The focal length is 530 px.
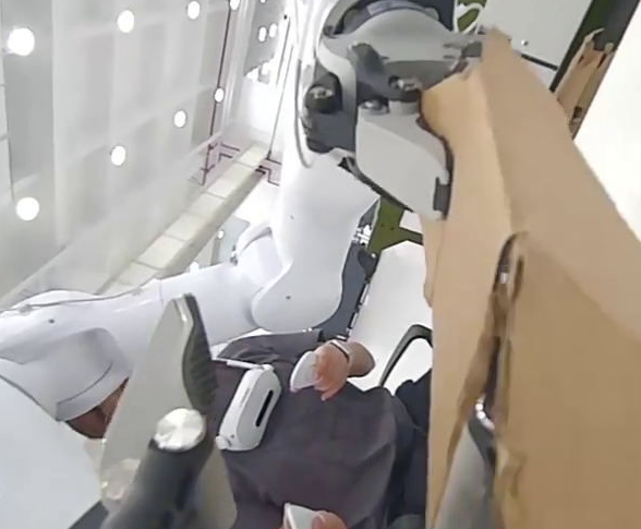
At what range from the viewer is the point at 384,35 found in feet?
0.732

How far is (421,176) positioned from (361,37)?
9.9 cm

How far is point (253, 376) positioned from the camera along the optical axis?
94.6 cm

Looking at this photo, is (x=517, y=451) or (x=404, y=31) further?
(x=404, y=31)

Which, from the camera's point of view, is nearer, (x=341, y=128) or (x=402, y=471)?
(x=341, y=128)

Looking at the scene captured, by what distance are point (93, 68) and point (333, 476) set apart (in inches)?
222.89

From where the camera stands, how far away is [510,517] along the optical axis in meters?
0.063

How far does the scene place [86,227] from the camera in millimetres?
5937

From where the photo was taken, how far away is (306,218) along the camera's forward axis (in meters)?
0.444

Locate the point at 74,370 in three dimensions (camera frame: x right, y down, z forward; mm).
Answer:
(-263, 113, 562)

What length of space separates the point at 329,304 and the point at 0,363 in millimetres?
332

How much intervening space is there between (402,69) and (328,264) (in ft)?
0.987

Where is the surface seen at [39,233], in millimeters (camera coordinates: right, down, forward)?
(-2833, -302, 5401)

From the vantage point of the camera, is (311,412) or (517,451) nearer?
(517,451)

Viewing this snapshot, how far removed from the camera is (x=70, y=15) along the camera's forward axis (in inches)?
200.29

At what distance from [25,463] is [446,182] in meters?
0.409

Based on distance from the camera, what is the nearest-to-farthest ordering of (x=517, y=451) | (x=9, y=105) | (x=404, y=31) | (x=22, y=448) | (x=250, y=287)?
(x=517, y=451) → (x=404, y=31) → (x=22, y=448) → (x=250, y=287) → (x=9, y=105)

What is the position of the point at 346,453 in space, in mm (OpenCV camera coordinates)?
(42, 337, 910)

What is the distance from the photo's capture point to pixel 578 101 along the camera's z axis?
41.28 inches

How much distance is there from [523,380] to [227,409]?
3.066ft

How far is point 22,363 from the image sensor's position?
1.765 ft

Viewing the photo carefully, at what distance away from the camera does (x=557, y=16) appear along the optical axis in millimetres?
1119

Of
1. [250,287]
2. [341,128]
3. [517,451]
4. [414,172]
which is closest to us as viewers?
[517,451]
